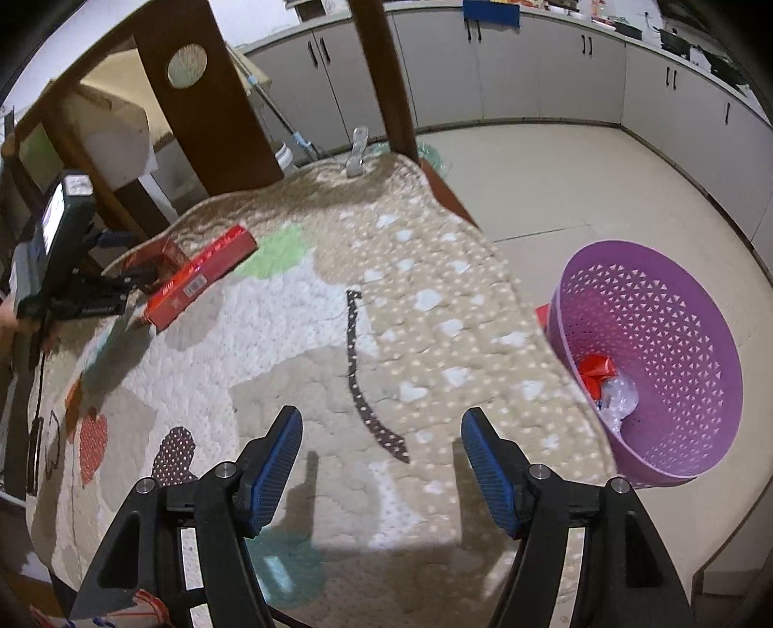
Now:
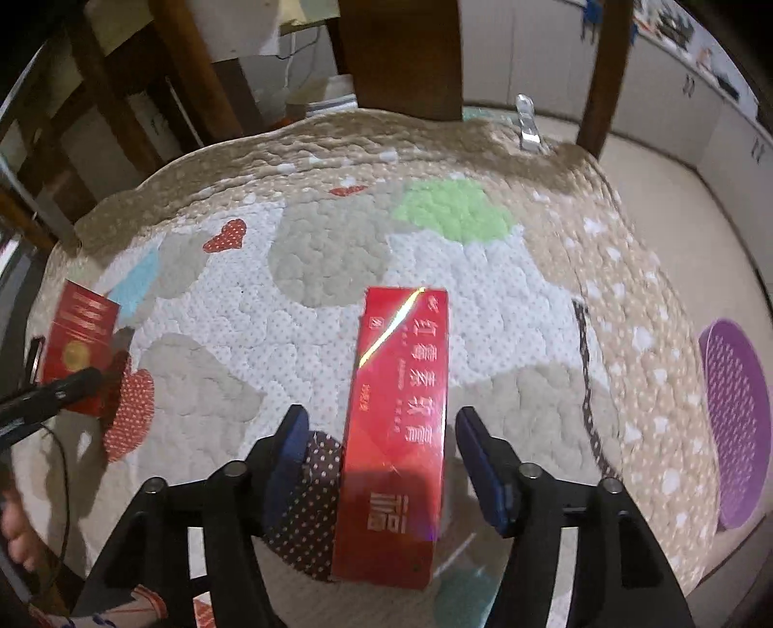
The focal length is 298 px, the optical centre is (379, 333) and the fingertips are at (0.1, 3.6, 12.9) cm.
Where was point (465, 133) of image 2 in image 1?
[289, 186]
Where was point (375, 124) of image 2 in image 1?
[225, 205]
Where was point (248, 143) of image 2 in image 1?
[149, 245]
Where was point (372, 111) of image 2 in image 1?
[219, 197]
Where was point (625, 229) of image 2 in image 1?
[424, 206]
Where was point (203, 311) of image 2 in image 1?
[131, 368]
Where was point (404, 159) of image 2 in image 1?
[251, 225]
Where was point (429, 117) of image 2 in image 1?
[261, 185]
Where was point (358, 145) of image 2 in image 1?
[219, 225]
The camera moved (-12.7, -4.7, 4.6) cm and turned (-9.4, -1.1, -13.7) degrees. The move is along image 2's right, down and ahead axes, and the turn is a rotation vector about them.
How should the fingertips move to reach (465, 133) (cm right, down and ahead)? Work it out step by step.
In image 1: (289, 186)
Lens distortion: too large to triangulate
Depth by eye: about 22.0 cm
Right of the camera: about 7.8 cm
Down from the camera: about -18.4 cm
Offset = (right, down, depth) - fingertips = (7.8, -18.4, 22.0) - (0.1, 3.6, 12.9) = (7.7, -22.0, 9.1) cm
If I closed now, would that point be between the fingertips? no
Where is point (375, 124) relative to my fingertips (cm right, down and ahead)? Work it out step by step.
In image 1: (225, 205)
Lens distortion: too large to triangulate
Depth by eye: about 21.8 cm
Right of the camera: about -0.4 cm
Down from the camera: about -18.6 cm
Offset = (right, down, depth) - fingertips = (-0.4, -18.6, 21.8) - (0.1, 3.6, 12.9) = (-0.5, -22.2, 8.9) cm
If I closed now, would that point be between the fingertips? no
